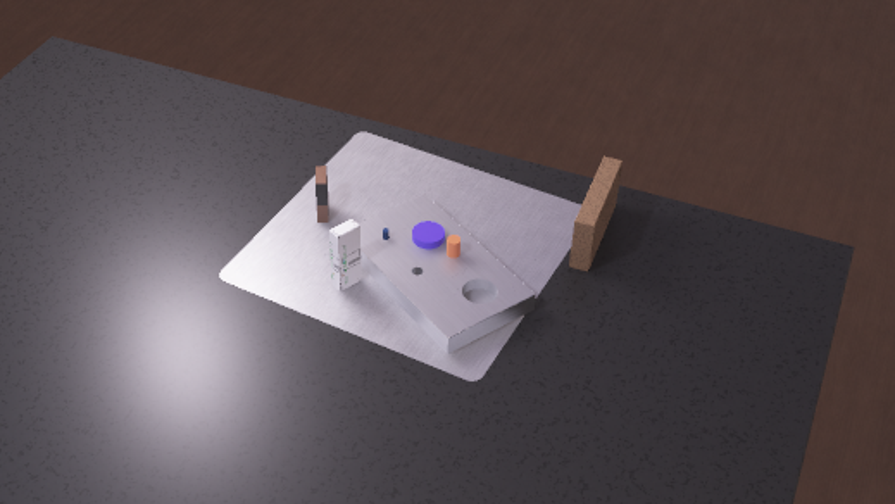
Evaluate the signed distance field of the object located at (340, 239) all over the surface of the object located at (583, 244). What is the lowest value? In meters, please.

0.21

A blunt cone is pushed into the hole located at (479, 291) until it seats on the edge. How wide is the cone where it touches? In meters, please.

0.03

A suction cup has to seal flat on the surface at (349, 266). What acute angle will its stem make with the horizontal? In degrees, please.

0

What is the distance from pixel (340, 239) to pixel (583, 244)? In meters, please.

0.24

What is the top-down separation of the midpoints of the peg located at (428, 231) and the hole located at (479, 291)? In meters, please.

0.09

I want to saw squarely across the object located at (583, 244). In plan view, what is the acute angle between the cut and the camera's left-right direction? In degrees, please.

19

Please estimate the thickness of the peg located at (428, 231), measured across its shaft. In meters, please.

0.03

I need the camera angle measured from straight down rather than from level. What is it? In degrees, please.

48

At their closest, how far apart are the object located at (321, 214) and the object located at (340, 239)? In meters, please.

0.08

